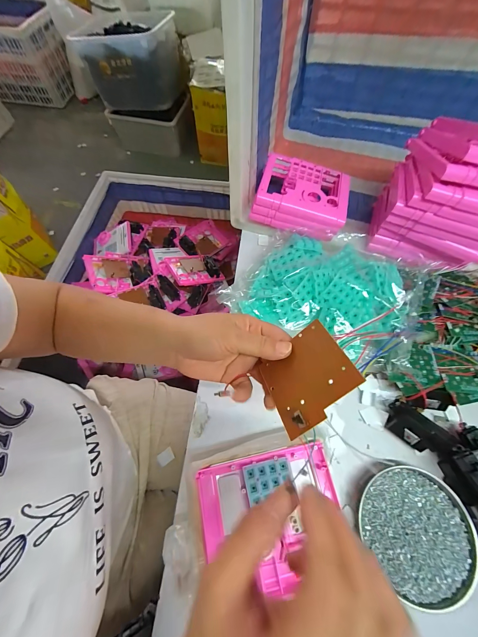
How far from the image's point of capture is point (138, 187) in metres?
0.99

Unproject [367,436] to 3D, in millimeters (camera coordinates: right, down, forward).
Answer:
(189, 173, 368)

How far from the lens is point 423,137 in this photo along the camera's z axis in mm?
399

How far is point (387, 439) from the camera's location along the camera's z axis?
0.36 meters

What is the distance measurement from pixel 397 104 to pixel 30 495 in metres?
0.91

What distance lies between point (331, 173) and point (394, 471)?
1.679 ft

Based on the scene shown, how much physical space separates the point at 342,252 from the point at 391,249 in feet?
0.30

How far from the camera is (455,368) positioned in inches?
14.41

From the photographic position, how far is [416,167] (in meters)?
0.39

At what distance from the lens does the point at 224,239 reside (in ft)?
3.20

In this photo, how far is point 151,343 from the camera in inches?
10.21

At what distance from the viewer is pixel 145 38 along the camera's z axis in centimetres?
116.8

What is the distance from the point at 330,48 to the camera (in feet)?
1.76

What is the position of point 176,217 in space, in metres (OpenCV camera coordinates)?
(-0.276, -0.446, 1.102)

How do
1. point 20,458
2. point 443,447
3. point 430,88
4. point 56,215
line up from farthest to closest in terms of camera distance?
1. point 56,215
2. point 430,88
3. point 443,447
4. point 20,458

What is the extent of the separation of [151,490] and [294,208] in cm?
55.7

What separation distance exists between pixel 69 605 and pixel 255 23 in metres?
0.59

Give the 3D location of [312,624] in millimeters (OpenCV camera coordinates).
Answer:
(29, 123, 101)

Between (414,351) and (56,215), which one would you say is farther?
(56,215)

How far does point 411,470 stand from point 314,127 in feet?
2.57

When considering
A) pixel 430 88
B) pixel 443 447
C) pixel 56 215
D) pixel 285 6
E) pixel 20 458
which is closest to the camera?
pixel 20 458

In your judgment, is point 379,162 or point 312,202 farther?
point 379,162

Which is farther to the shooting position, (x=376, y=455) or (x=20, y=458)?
(x=376, y=455)
